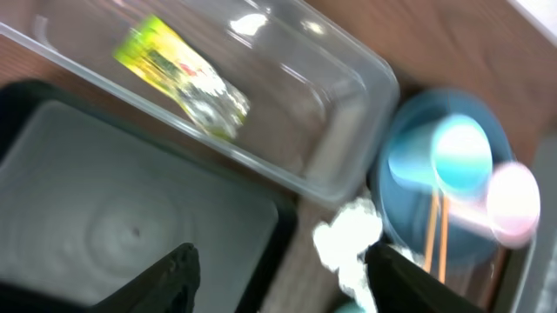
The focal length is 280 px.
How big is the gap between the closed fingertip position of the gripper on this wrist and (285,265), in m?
0.23

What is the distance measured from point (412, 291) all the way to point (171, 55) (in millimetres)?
282

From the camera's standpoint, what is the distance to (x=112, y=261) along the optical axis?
10.34 inches

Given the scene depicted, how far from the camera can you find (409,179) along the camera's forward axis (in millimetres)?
323

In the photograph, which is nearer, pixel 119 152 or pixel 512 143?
pixel 119 152

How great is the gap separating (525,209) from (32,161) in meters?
0.50

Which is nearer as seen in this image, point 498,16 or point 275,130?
point 275,130

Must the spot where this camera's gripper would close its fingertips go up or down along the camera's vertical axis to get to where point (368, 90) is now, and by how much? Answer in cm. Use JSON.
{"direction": "up", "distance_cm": 9.7}

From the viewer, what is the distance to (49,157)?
0.25 m

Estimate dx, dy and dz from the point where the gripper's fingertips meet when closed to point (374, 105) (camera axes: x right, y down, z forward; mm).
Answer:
(86, -81, 161)

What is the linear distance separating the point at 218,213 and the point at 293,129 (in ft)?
0.40

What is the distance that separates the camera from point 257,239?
302 mm

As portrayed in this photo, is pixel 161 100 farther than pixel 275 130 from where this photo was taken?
No

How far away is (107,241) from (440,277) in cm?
34.0

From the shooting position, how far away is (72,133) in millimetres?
256

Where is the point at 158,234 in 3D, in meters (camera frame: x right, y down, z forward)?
(-0.119, 0.075, 0.275)

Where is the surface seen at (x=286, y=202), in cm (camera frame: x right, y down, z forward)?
(0.7, 4.9, 31.1)

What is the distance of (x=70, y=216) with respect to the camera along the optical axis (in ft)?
0.83

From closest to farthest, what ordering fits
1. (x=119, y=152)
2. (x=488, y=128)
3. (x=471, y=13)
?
(x=119, y=152), (x=488, y=128), (x=471, y=13)

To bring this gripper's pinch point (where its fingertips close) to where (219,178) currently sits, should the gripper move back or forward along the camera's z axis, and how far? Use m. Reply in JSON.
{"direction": "forward", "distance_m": 0.198}

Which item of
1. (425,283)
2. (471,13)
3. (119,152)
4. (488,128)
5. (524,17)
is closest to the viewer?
(425,283)

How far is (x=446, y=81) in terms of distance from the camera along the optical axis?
1.279 ft

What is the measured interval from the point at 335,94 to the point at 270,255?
19.1 centimetres

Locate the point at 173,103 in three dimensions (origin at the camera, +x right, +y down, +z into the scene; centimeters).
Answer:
(-10.6, -5.4, 28.0)

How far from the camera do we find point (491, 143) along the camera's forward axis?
0.35 metres

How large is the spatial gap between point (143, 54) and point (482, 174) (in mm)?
357

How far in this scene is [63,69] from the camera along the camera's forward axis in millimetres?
253
